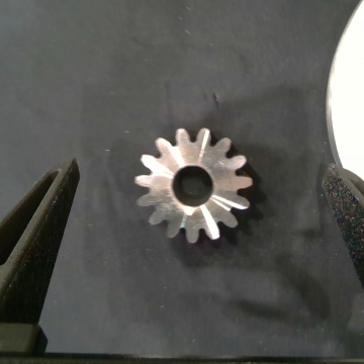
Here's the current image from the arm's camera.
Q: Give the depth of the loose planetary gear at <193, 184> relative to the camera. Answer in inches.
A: 5.4
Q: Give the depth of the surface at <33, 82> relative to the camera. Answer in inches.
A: 5.6
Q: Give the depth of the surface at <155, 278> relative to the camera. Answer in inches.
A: 6.0
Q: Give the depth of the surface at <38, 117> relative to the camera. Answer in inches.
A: 5.7
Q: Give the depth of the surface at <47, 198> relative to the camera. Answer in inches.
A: 3.8
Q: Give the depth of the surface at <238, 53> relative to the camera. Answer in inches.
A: 5.3
